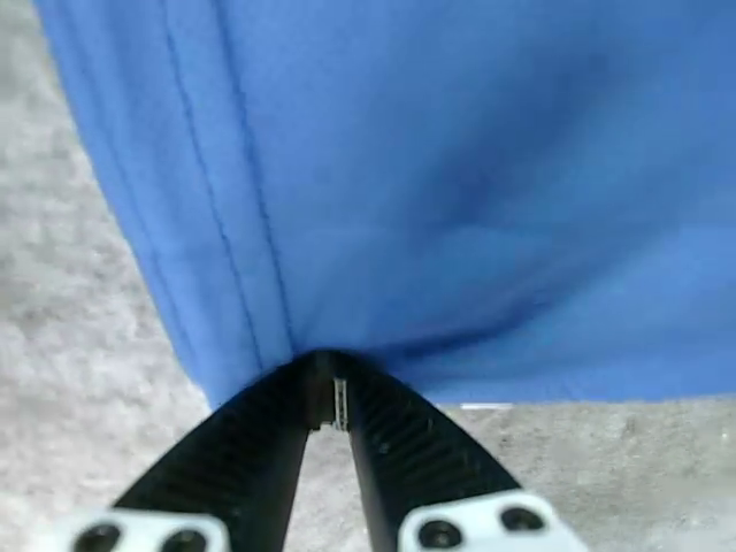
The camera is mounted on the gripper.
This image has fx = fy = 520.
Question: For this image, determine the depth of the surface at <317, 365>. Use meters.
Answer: That's 0.12 m.

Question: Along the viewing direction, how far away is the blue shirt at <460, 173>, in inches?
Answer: I'd estimate 4 in.

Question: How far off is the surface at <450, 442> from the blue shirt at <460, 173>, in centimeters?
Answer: 5 cm or so.

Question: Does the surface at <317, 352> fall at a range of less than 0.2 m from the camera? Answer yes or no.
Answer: yes

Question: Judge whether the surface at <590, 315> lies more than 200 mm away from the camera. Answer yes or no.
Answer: no

